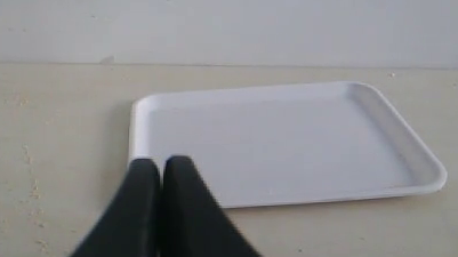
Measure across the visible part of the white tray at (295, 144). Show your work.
True size ≈ 26.2 cm
Opposite edges: (130, 154), (417, 136)
Size in the image = sqrt((417 - 130)^2 + (154 - 136)^2) = 288 px
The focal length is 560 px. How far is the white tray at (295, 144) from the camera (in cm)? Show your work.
Distance from the camera = focal length * true size / size in the image = 560 * 26.2 / 288 = 50.9 cm
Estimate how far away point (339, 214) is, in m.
0.444
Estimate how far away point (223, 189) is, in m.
0.476
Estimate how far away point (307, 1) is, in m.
0.655
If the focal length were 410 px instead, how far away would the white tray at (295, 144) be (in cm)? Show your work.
Distance from the camera = focal length * true size / size in the image = 410 * 26.2 / 288 = 37.3 cm
